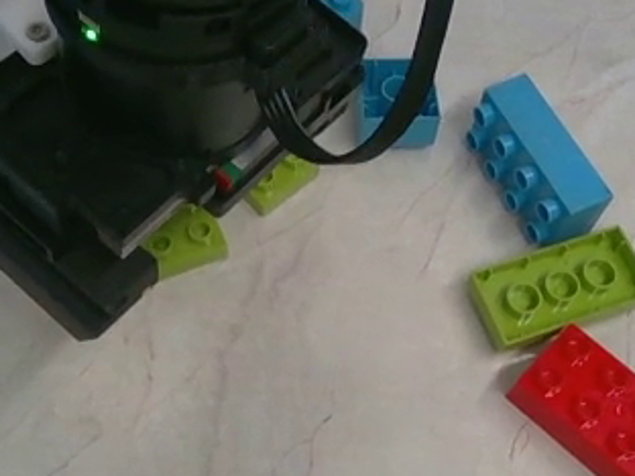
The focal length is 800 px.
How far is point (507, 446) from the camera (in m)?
0.286
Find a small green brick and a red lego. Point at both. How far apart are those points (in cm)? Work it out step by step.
Small green brick: at (585, 279), depth: about 30.1 cm
Red lego: at (581, 395), depth: about 27.4 cm
Offset across the image: about 4.2 cm
Depth offset = 30.1 - 27.4 = 2.7 cm
Distance = sqrt(offset across the image^2 + depth offset^2) = sqrt(4.2^2 + 2.7^2) = 5.0 cm
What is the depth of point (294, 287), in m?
0.312
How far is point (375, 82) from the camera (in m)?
0.333
